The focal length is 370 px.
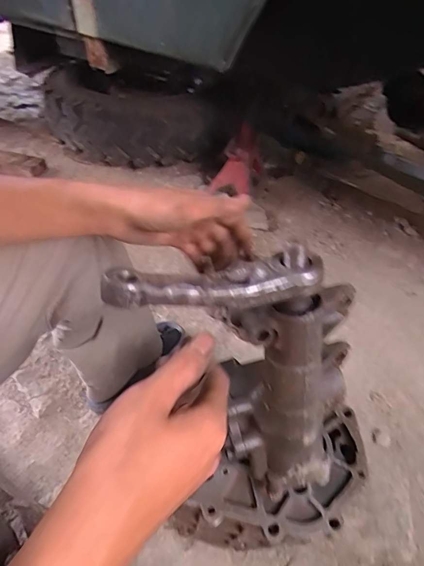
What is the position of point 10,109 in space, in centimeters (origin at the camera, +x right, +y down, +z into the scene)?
(-87.3, -75.1, 161.8)

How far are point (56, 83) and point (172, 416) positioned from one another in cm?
135.6

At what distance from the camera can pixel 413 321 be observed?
0.935 m

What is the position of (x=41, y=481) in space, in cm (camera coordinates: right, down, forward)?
(-30.9, 36.1, 67.9)

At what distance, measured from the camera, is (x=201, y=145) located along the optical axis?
1412 millimetres

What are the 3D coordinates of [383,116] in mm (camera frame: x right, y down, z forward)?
(748, -729, 1634)

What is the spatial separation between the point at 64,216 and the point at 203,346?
18.2 centimetres

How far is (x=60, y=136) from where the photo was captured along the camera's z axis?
1298 millimetres

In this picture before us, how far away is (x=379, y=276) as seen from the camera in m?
1.015

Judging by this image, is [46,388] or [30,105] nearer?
[46,388]

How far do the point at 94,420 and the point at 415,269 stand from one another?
91.6 cm

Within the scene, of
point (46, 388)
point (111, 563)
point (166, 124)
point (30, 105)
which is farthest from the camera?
point (30, 105)

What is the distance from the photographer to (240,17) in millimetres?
487

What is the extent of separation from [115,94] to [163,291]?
4.007 ft

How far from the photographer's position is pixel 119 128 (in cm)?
121.0

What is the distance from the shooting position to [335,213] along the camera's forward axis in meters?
1.236

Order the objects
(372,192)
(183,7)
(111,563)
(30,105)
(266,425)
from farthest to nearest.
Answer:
(30,105), (372,192), (183,7), (266,425), (111,563)

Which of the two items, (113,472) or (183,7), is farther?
(183,7)

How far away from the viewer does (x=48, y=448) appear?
0.721 metres

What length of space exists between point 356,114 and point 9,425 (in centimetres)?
192.0

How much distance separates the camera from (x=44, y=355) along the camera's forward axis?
85.8 centimetres

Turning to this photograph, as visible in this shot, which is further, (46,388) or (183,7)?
(46,388)
